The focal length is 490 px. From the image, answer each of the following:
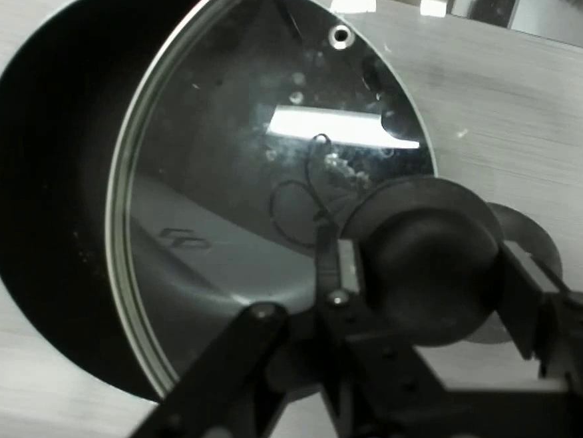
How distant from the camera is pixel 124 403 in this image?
0.432m

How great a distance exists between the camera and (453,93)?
13.07 inches

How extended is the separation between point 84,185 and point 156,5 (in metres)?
0.136

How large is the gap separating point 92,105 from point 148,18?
0.075 m

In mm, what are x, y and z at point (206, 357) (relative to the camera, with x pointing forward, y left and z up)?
(105, 18, -29)

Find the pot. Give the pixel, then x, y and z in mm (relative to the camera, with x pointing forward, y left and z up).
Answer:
(55, 196), at (342, 156, 15)

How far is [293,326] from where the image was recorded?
0.121 m

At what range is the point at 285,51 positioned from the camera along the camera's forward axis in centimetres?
20.0

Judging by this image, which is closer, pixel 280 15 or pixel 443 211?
pixel 443 211

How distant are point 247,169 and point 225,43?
5.2 centimetres

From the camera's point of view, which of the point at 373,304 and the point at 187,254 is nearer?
the point at 373,304

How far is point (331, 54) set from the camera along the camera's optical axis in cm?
19.8

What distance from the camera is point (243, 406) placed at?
0.310ft

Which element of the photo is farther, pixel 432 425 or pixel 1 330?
pixel 1 330

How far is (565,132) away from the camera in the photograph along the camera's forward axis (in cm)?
33.5

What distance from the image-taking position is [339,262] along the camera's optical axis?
148mm

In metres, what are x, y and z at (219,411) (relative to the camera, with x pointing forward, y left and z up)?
(0.089, 0.013, -0.034)

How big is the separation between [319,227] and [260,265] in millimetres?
31
